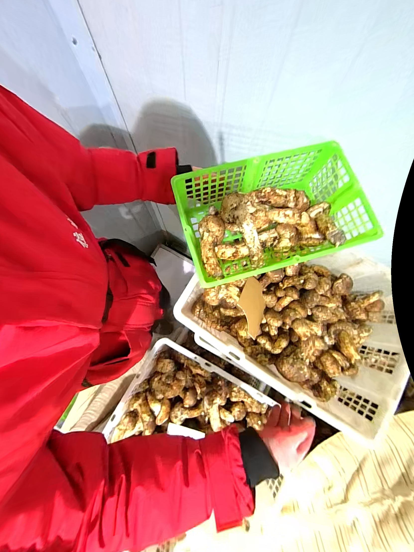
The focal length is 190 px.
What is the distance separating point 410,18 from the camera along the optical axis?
0.262 metres

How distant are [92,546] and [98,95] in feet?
3.024

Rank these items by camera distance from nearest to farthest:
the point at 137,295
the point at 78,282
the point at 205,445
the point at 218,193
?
the point at 78,282 < the point at 205,445 < the point at 218,193 < the point at 137,295

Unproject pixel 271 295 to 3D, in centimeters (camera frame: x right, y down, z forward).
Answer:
(16.9, 5.1, 51.1)

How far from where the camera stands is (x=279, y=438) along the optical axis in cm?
31.5

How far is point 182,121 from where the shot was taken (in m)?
0.529

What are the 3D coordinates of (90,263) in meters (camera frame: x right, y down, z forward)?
(-0.157, -0.017, 0.261)

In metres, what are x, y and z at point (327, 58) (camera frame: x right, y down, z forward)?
(0.191, -0.345, 0.309)

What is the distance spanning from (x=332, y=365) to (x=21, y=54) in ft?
3.260

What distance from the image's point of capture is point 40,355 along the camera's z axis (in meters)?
0.194

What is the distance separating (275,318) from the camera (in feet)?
1.566

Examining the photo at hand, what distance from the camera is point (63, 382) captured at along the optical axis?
21.4 centimetres

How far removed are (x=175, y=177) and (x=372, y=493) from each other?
3.174ft

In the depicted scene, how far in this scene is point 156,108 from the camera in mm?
532

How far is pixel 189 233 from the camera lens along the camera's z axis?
33.7 centimetres

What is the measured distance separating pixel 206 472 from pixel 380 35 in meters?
0.684

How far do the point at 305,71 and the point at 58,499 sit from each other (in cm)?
68.2

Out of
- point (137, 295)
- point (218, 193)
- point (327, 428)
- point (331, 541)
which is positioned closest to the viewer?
point (218, 193)

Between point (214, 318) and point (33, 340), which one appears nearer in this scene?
point (33, 340)

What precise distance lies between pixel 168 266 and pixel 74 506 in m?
1.253

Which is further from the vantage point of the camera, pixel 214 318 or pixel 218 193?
pixel 214 318

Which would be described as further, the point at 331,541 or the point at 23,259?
the point at 331,541

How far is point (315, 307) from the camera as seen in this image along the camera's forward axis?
47.4 cm
